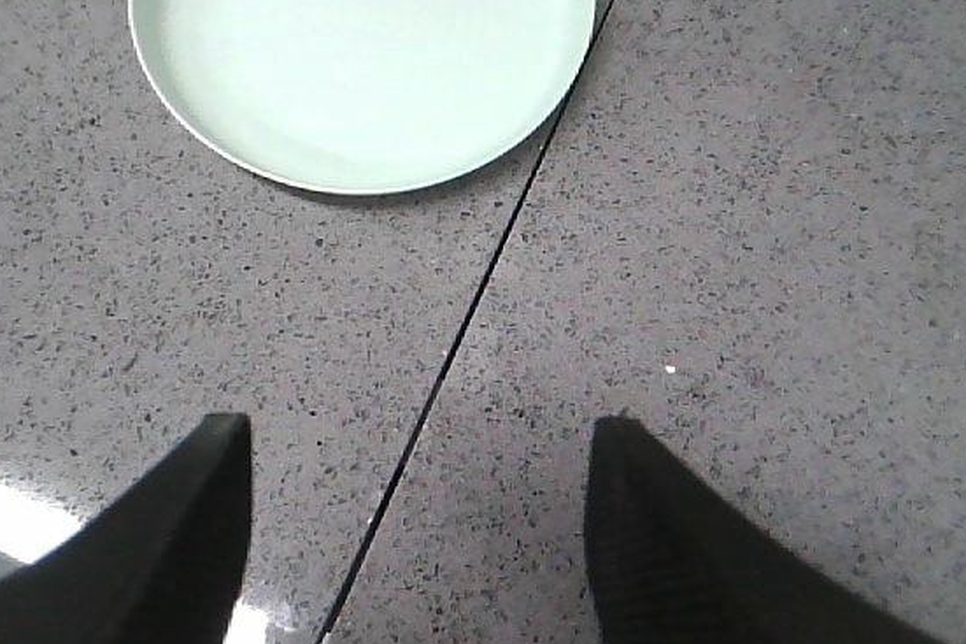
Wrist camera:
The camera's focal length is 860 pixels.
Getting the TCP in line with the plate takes 2.5cm to the left and 3.0cm up.
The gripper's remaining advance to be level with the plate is 27.2cm.
